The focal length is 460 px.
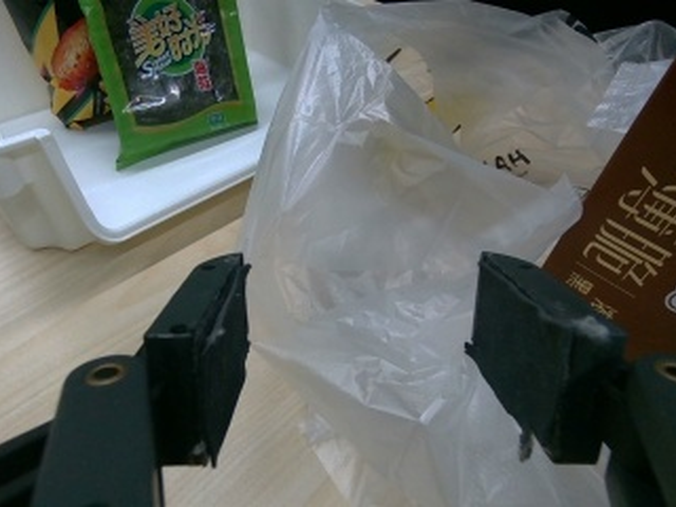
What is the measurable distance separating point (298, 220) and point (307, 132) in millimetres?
29

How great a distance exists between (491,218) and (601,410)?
80 mm

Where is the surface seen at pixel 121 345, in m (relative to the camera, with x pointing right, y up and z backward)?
(-0.105, -0.045, -0.219)

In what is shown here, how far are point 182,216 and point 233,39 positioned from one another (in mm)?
138

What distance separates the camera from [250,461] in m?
0.188

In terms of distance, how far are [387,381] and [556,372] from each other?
0.056 meters

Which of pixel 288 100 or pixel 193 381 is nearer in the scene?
pixel 193 381

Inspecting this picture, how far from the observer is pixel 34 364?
8.16 inches

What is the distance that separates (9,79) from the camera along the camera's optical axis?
0.329 meters

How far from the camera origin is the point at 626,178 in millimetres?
140

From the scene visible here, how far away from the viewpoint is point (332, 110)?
149 mm

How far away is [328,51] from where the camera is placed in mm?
158

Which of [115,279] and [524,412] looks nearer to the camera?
[524,412]

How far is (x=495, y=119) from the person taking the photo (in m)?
0.296

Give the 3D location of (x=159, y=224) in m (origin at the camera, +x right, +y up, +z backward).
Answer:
(-0.109, 0.017, -0.277)

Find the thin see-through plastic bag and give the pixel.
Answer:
(385,243)

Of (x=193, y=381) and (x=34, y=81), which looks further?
(x=34, y=81)

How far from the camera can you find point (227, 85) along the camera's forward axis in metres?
0.331
